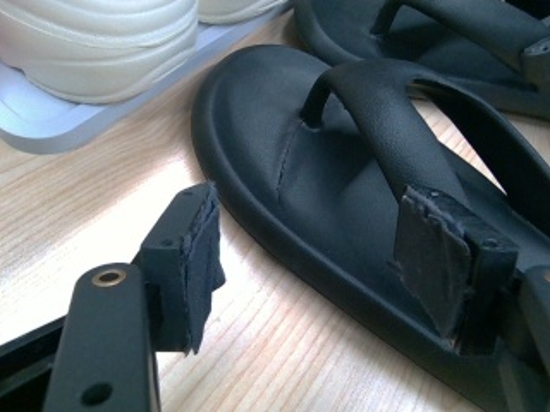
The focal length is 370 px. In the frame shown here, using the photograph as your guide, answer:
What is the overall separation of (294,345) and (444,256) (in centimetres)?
9.4

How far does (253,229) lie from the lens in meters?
0.17

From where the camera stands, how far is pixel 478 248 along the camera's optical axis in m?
0.07

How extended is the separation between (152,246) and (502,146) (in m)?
0.18

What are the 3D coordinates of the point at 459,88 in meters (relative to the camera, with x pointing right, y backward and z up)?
(0.085, -0.173, 0.055)

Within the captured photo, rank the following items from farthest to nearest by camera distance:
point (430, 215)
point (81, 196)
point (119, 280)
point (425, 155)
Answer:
point (81, 196), point (425, 155), point (430, 215), point (119, 280)

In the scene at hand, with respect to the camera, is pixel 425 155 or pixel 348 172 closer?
pixel 425 155

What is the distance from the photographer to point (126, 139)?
0.596 feet

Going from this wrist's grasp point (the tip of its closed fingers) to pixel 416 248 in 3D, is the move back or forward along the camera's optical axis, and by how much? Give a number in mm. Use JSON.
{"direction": "back", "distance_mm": 17}

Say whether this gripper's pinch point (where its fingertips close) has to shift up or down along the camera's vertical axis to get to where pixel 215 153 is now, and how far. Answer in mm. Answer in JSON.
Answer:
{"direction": "up", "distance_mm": 26}

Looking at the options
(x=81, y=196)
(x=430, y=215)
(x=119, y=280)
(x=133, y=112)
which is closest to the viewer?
(x=119, y=280)

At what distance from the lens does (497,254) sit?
0.07 metres

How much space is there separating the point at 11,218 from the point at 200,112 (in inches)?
3.63

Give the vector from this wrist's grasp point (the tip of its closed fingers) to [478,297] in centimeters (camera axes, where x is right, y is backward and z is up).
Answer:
(3.2, 3.8, -1.6)

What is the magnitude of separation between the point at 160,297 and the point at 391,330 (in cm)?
11.0

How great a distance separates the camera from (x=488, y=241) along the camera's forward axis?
7.3 cm

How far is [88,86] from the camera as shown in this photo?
0.531 ft

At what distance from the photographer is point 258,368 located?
0.493 ft

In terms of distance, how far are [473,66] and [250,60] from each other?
0.521 ft

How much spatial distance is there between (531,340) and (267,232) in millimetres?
110

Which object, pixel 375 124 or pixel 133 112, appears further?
pixel 133 112

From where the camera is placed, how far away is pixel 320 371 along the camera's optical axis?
156mm

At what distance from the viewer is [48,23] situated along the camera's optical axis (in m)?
0.14

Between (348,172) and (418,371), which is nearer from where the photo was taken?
(418,371)

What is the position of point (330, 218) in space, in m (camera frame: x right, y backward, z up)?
(0.026, -0.173, -0.006)

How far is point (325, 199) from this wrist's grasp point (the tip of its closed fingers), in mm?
68

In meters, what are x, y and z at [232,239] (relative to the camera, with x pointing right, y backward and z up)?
(-0.019, -0.173, -0.015)
